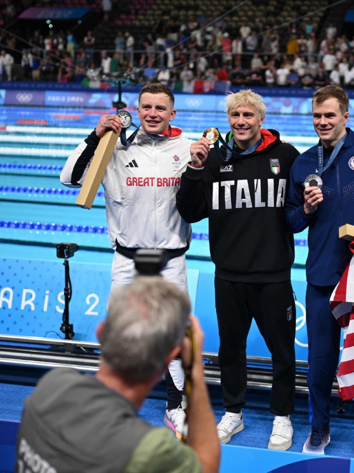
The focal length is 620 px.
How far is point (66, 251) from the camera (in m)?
3.863
